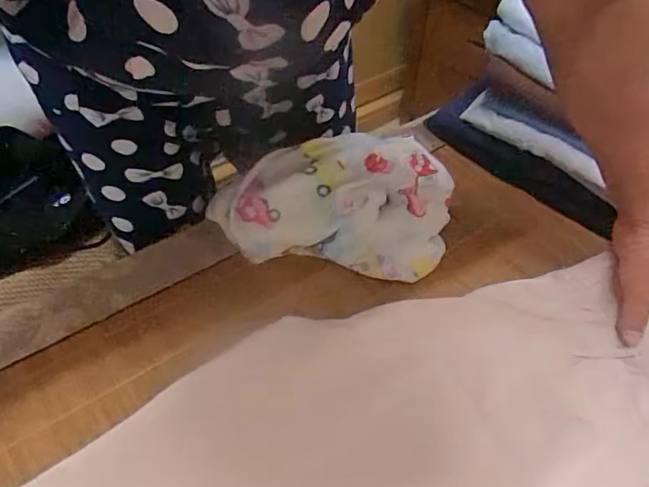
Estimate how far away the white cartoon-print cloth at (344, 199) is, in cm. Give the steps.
Endpoints: (218, 190), (449, 221)
True size ≈ 27.2 cm
Size in pixels = √((449 - 218)² + (221 - 190)²) = 233 px
Focal length ≈ 500 px
Depth = focal length · true size / size in pixels = 500 · 27.2 / 233 = 58.4 cm
